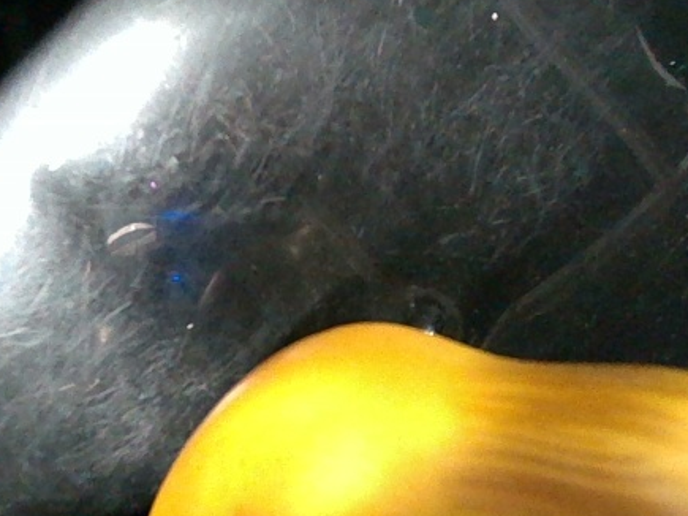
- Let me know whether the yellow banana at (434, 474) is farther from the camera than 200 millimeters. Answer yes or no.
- No
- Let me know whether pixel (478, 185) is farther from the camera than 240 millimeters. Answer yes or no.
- No
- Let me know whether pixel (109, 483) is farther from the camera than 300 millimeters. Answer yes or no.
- No
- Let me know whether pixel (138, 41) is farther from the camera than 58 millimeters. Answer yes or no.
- Yes
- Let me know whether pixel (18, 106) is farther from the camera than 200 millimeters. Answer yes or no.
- No
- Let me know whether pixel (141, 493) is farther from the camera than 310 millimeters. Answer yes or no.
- No
